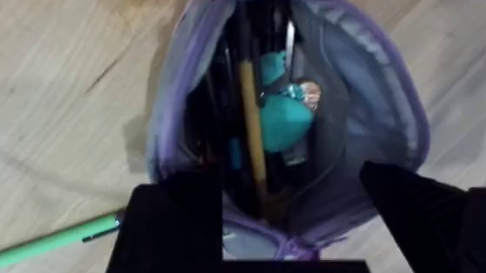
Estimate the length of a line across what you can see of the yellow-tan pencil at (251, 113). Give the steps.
Real span ≈ 9.6 cm
Edge pixels: (245, 60), (261, 195)
Span in pixels = √((261 − 245)² + (195 − 60)²) = 136 px
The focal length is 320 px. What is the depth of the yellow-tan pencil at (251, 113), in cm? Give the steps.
Depth = focal length × real span ÷ span in pixels = 320 × 9.6 ÷ 136 = 22.6 cm
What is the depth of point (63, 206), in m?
0.245
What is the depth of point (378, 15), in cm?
25.0
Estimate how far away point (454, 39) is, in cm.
27.5
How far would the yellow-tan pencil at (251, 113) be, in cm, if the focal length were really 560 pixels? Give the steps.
Depth = focal length × real span ÷ span in pixels = 560 × 9.6 ÷ 136 = 39.5 cm
